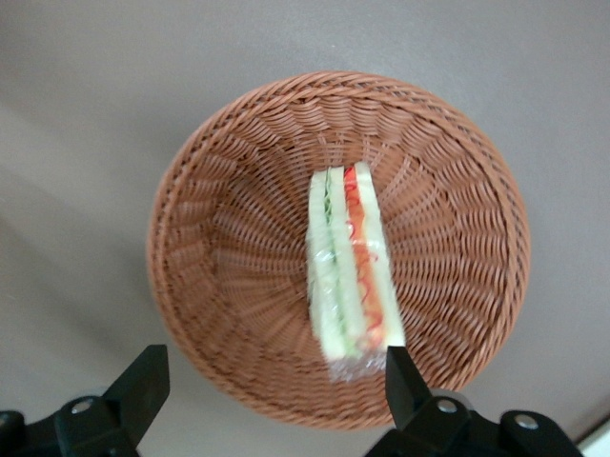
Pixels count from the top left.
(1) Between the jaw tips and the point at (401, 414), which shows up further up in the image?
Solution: the jaw tips
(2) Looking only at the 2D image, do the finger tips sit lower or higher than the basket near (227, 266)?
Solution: lower
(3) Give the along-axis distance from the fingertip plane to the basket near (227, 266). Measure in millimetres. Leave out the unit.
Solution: 173
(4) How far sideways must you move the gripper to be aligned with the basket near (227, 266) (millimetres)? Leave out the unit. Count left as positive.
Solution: 59
